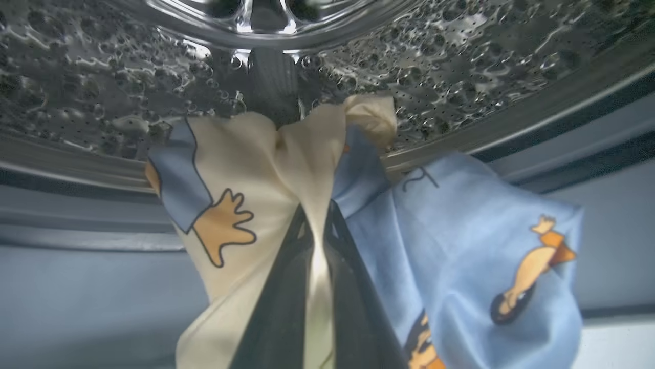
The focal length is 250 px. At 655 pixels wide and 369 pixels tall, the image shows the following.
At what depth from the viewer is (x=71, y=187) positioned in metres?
0.133

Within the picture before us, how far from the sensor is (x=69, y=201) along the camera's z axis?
13.1 centimetres

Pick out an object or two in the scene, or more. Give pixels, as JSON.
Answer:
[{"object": "clothes", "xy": [266, 168]}, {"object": "perforated steel drum", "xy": [102, 77]}]
